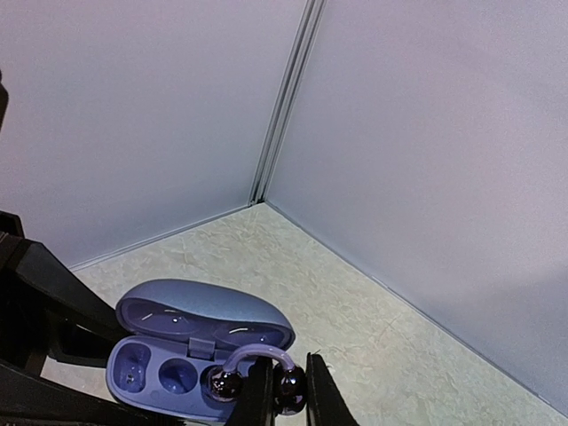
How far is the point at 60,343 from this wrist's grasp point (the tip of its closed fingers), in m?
0.102

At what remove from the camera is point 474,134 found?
0.454 metres

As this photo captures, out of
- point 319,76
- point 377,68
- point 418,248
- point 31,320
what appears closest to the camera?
point 31,320

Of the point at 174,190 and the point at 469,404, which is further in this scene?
the point at 174,190

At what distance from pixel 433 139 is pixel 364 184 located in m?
0.175

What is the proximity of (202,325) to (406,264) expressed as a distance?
0.588 m

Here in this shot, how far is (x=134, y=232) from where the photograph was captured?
0.556 metres

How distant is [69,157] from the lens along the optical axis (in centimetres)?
37.5

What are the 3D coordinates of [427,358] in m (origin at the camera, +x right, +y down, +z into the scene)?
(0.265, 0.274, 0.478)

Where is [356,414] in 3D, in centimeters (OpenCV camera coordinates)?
(10.2, 29.3, 36.0)

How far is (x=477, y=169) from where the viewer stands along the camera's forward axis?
46.5 centimetres

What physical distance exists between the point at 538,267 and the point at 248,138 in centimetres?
67.1

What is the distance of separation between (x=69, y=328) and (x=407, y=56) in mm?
613

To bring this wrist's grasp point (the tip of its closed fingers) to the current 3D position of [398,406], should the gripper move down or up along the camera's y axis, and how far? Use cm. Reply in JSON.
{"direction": "down", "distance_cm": 25.1}

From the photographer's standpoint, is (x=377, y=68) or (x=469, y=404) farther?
(x=377, y=68)

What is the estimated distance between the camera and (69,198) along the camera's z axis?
406mm

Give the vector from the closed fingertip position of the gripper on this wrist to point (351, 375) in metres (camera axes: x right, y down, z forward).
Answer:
(0.103, 0.204, 0.324)

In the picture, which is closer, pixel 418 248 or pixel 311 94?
pixel 418 248

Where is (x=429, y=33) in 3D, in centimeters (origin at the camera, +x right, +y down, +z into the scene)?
(26.6, -33.0, 45.0)

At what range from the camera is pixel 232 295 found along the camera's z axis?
3.76 inches

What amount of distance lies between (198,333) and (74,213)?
1.533ft

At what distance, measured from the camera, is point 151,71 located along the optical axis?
0.409 m

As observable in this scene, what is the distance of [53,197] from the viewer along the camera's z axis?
0.381 meters

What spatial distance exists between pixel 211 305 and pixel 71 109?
41.5 centimetres

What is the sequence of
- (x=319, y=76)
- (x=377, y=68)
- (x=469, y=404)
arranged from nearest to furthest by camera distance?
(x=469, y=404)
(x=377, y=68)
(x=319, y=76)

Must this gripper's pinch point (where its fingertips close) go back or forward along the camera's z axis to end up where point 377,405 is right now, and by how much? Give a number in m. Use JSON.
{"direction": "forward", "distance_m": 0.286}

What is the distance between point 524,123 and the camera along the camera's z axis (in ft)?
1.279
